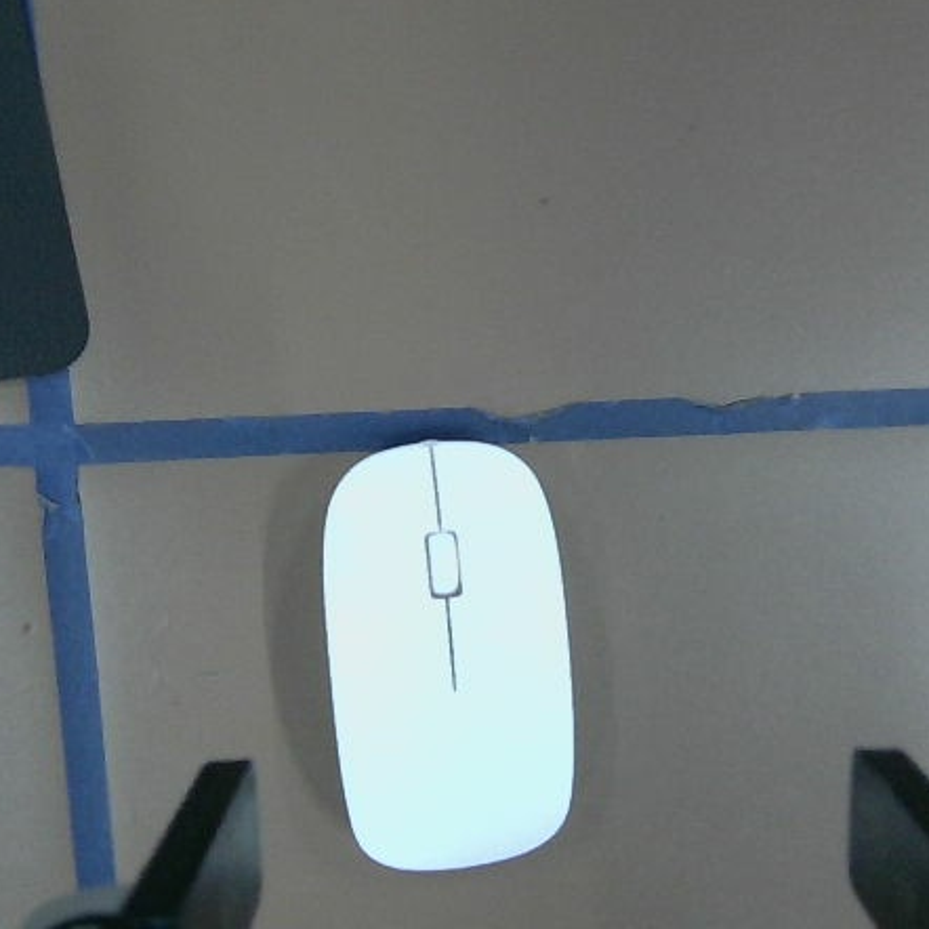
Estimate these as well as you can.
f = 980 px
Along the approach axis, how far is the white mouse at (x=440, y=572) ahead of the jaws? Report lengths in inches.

2.9 inches

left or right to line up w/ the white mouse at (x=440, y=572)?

Left

